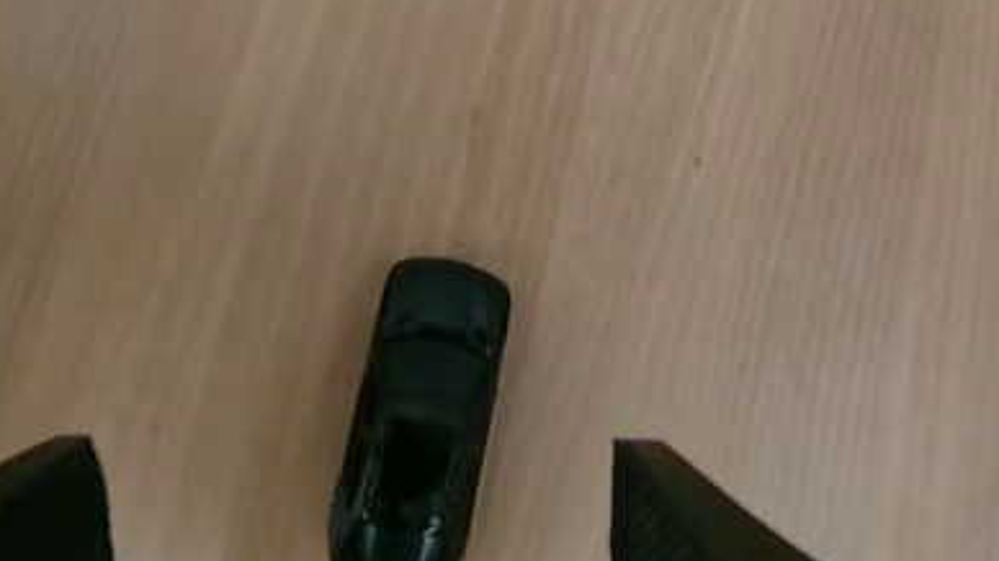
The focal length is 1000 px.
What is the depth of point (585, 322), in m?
0.224
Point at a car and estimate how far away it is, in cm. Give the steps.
Position in the image: (420, 425)
Edge pixels: (354, 411), (484, 440)
Size in the image = sqrt((484 - 354)^2 + (440 - 411)^2) = 133 px
Physical size ≈ 2.7 cm
Depth = focal length * physical size / size in the image = 1000 * 2.7 / 133 = 20.3 cm
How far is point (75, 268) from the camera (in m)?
0.218
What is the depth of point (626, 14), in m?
0.239
